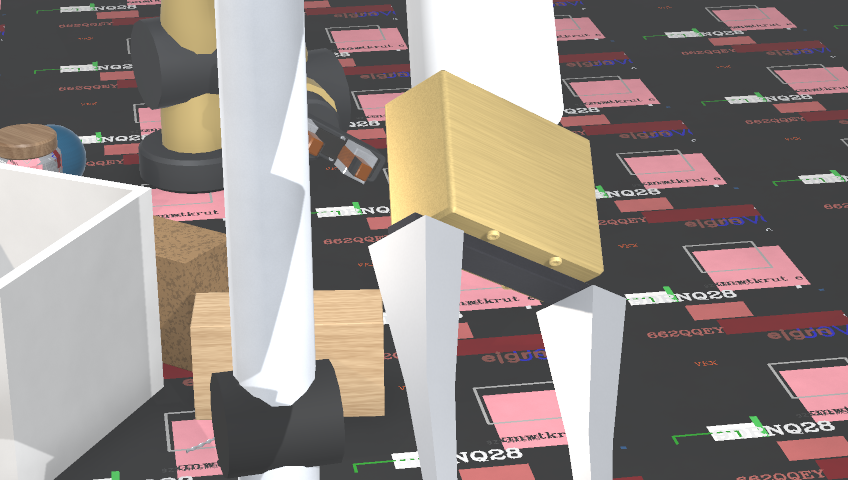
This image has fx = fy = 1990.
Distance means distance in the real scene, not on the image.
how far between point (459, 185) and point (62, 312)
No need to be exact. Use a full sentence.
Answer:
The 3D distance between point (459, 185) and point (62, 312) comes to 75 cm.
Need depth of point (13, 458) from the camera. No need to be exact. Use a full sentence.
Answer:
The scene depth at point (13, 458) is 139 cm.
Guess how far point (596, 473) is from the lens. No need to be exact. Use a full sentence.
Answer:
The depth of point (596, 473) is 74 cm.
Report the depth value at point (135, 252). No need to be exact. Use a full sentence.
Answer:
The image puts point (135, 252) at a depth of 150 cm.
